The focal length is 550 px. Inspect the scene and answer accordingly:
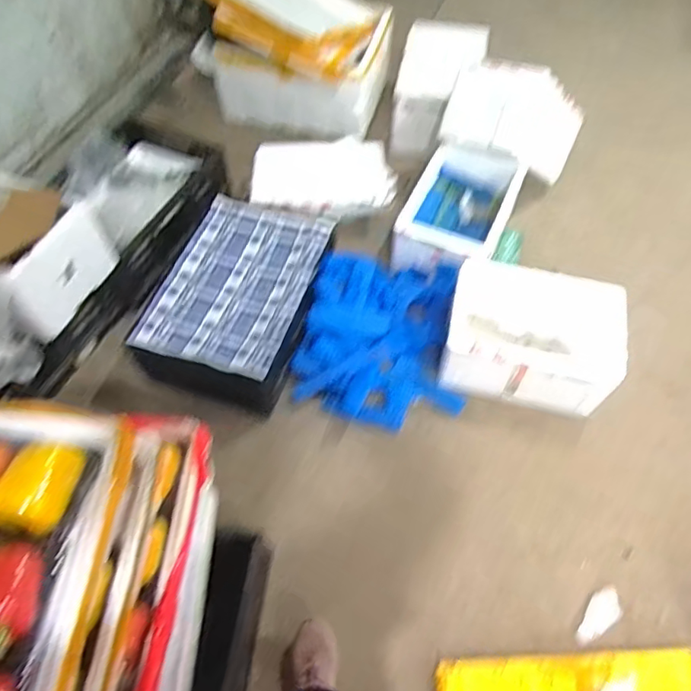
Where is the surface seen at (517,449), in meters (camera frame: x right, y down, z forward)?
(0.451, 0.272, 1.427)

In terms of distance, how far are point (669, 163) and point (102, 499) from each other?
2.228 metres

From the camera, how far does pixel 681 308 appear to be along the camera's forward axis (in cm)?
168.3

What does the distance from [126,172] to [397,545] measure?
4.619ft

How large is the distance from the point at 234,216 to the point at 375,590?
108.1 centimetres

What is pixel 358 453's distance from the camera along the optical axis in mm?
1369

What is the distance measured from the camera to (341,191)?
5.824 feet

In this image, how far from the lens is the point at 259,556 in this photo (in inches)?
44.08

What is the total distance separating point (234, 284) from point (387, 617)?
91.4 centimetres

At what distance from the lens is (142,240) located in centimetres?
154.1

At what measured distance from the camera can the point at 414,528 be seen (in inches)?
51.20

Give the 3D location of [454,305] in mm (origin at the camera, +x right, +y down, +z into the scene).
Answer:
(301, -110, 1504)

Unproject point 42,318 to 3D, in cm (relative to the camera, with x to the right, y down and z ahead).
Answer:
(-70.9, -6.3, 128.5)

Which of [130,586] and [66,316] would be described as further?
[66,316]

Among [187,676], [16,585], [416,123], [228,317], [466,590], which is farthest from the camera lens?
[416,123]

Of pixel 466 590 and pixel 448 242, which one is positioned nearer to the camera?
pixel 466 590

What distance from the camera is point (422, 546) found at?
129.7cm

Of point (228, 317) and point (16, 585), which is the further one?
point (228, 317)

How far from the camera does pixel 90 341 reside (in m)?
1.498

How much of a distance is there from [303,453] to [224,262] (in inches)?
22.15

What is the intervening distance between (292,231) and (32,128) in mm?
1049

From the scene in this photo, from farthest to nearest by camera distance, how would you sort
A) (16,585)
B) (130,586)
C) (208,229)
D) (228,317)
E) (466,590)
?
(208,229)
(228,317)
(466,590)
(130,586)
(16,585)

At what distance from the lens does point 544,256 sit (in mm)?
1809
